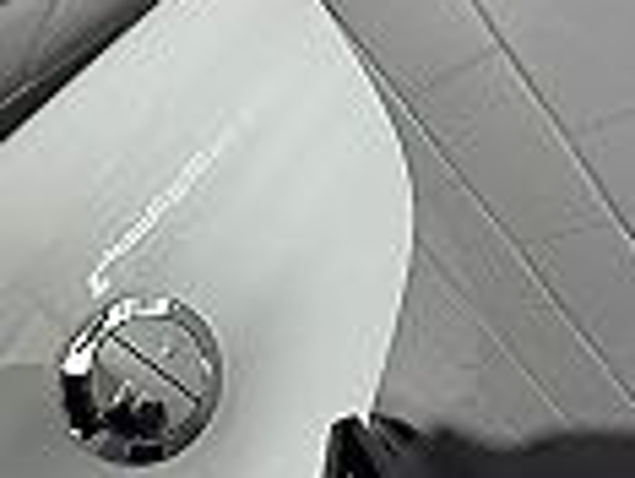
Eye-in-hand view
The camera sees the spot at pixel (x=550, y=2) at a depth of 0.30 metres.
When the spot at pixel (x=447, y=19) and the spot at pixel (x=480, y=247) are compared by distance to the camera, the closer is the spot at pixel (x=447, y=19).
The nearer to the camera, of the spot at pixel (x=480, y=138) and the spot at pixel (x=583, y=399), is the spot at pixel (x=480, y=138).
